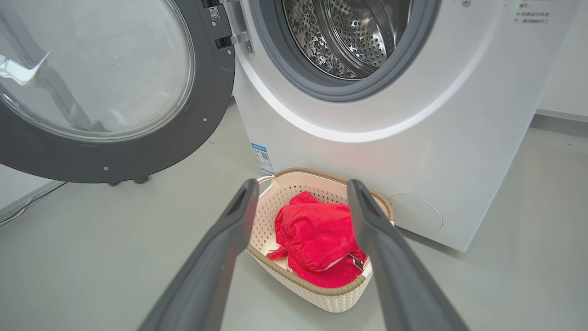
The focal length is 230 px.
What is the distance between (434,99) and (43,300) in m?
0.963

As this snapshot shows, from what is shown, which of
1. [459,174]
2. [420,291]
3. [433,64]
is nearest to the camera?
[420,291]

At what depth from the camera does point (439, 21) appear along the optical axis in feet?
0.871

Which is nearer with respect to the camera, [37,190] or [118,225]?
[118,225]

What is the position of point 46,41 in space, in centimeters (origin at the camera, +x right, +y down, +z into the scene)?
(-32.2, -18.2, 27.6)

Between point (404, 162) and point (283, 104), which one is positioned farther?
point (283, 104)

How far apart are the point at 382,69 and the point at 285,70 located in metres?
0.200

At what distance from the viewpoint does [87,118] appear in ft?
1.130

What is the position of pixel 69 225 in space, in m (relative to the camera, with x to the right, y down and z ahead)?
(-0.765, 0.156, 0.749)

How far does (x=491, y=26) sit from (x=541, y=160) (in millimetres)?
645

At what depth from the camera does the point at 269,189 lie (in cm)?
52.4

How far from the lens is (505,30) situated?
0.220 meters

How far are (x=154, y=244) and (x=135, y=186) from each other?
36.2 cm

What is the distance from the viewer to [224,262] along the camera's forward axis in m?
0.072

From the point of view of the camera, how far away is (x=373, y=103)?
1.254 feet

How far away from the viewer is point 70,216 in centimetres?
78.6

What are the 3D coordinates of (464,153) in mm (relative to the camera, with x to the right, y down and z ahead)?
(252, -40, 321)

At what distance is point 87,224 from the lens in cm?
73.9

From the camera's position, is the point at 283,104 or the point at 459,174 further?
the point at 283,104

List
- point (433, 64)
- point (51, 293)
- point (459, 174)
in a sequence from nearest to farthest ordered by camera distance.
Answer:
point (433, 64) < point (459, 174) < point (51, 293)

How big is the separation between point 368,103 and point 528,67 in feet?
0.670

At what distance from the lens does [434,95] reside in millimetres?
313

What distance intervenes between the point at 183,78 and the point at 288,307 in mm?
479
